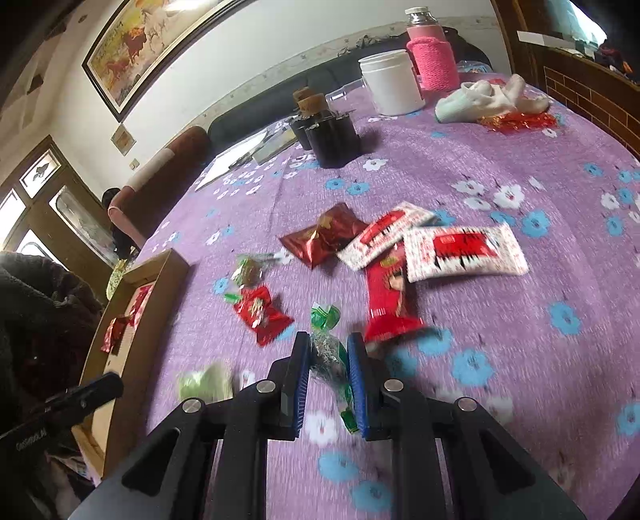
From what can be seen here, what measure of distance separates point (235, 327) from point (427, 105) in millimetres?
400

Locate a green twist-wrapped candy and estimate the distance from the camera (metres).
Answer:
(325, 318), 0.123 metres

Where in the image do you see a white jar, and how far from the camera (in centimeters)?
[392, 84], 27.0 centimeters

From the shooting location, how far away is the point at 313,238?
0.576 feet

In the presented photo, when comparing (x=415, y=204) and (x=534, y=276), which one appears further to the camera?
(x=415, y=204)

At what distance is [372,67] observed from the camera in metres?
0.257

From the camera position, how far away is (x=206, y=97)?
51.18 inches

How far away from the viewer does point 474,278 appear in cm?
12.8

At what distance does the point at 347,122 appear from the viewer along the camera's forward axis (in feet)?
0.783

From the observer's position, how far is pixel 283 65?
1124 mm

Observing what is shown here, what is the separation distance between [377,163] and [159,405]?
0.326 m

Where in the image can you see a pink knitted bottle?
(432, 60)

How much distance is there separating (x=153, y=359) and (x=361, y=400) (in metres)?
0.247

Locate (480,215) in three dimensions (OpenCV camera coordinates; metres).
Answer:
(0.111, -0.044, 0.149)

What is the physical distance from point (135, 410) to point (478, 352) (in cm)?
29.7

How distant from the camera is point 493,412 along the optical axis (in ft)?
0.272

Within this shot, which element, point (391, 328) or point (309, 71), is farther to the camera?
point (309, 71)

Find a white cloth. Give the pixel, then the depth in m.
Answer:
[488, 100], 0.177 m

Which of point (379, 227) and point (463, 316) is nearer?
point (463, 316)

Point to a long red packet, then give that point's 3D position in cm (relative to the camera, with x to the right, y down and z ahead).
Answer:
(386,296), at (3.2, 1.1, 12.9)

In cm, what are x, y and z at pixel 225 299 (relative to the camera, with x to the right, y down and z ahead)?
(-9.2, 2.2, 21.2)

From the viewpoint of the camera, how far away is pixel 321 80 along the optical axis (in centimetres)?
103.6

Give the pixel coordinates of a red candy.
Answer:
[260,314]
